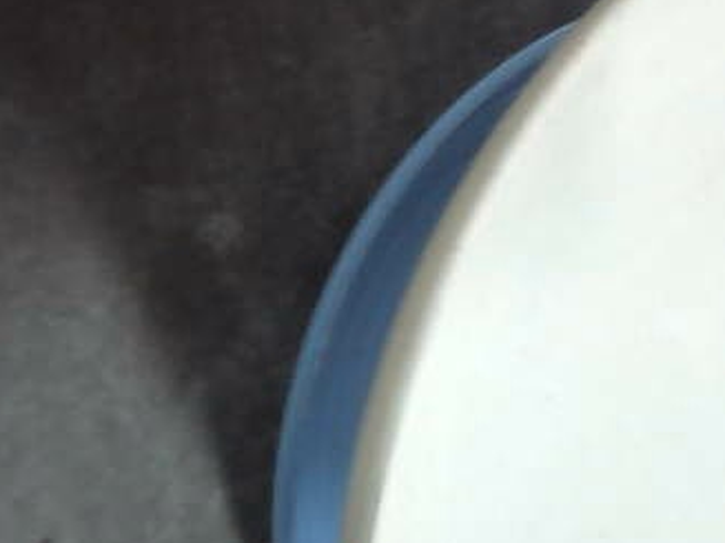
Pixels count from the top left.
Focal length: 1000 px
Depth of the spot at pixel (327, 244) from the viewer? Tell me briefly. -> The camera sees the spot at pixel (327, 244) at a depth of 20.9 centimetres.
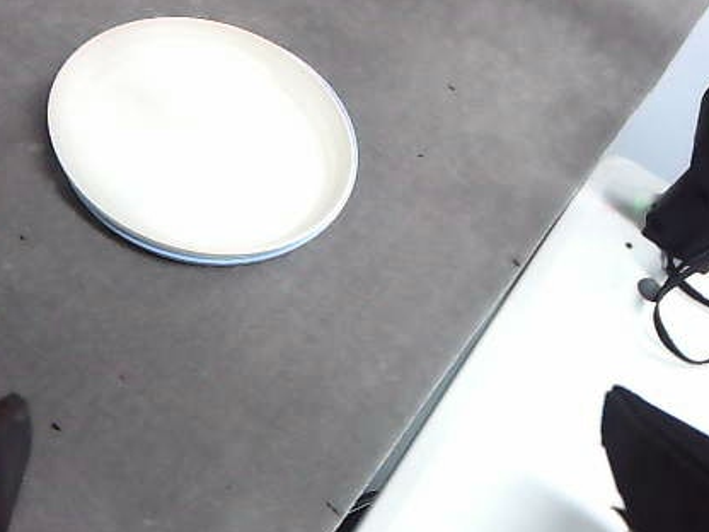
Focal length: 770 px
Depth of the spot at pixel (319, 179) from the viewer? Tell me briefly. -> The camera sees the spot at pixel (319, 179) at a depth of 53.1 centimetres.
